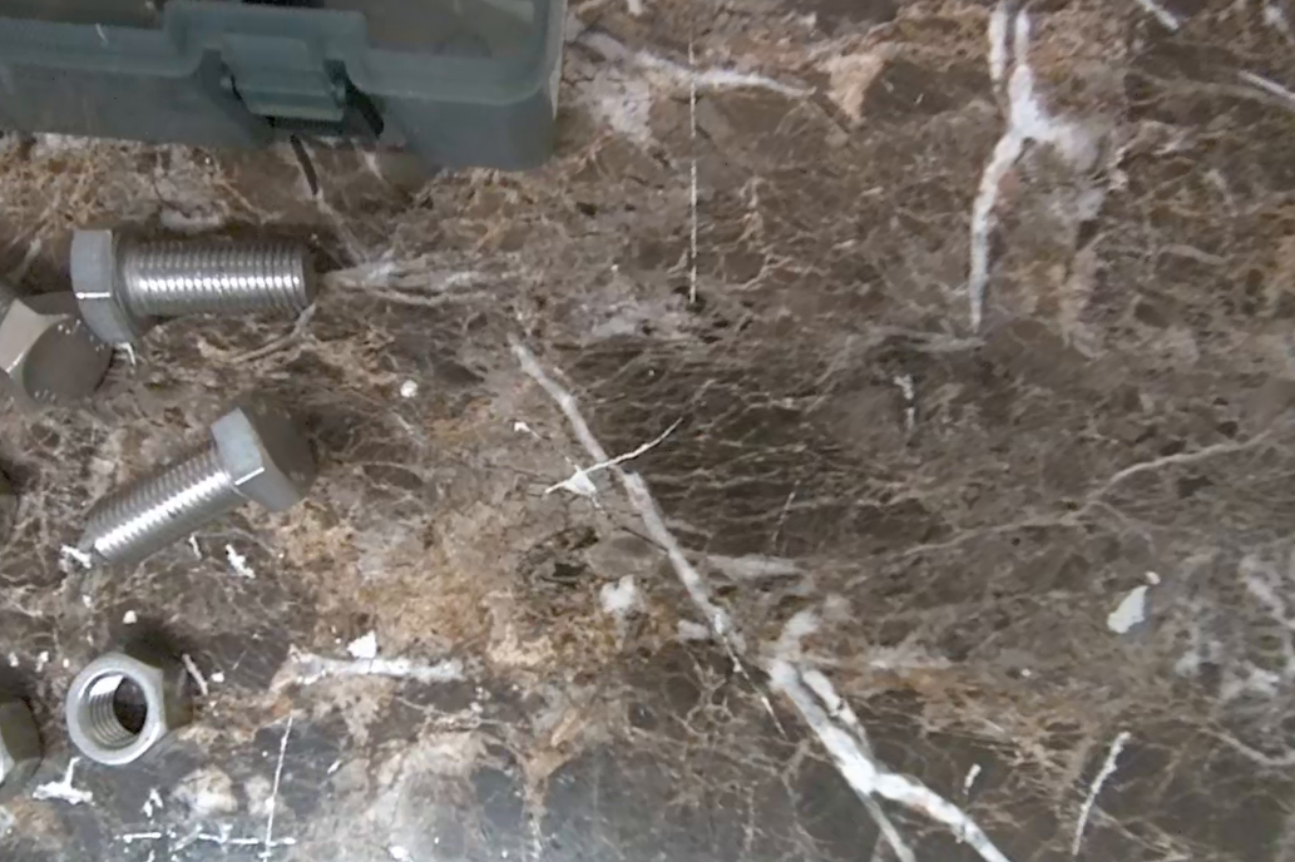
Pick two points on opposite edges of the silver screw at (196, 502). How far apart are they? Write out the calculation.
Actual size ≈ 5.4 cm
Opposite edges: (110, 564), (300, 430)
Size in the image = √((300 − 110)² + (564 − 430)²) = 232 px
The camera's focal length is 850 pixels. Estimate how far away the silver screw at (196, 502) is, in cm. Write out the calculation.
Distance from the camera = focal length × actual size ÷ size in the image = 850 × 5.4 ÷ 232 = 19.8 cm
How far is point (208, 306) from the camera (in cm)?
19.7
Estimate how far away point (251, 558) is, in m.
0.205
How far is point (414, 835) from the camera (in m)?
0.199
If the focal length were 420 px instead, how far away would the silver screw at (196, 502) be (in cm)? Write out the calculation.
Distance from the camera = focal length × actual size ÷ size in the image = 420 × 5.4 ÷ 232 = 9.8 cm
